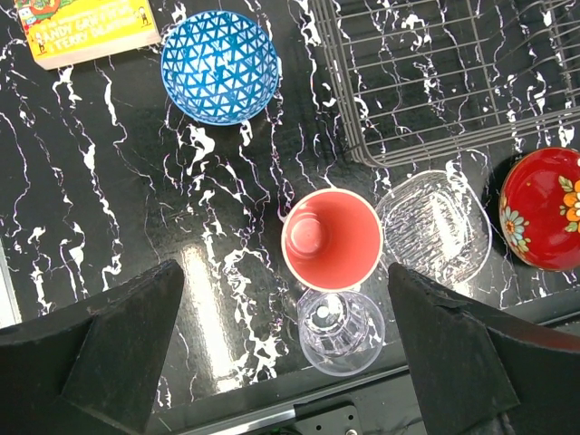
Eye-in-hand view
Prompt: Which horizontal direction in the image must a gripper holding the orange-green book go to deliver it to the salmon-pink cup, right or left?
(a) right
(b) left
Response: (a) right

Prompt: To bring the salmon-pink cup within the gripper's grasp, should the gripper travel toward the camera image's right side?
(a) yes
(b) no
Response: (a) yes

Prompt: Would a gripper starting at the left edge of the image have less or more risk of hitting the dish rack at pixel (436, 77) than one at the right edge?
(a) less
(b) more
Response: (a) less

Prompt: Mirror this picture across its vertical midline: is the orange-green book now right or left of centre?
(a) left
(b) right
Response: (b) right

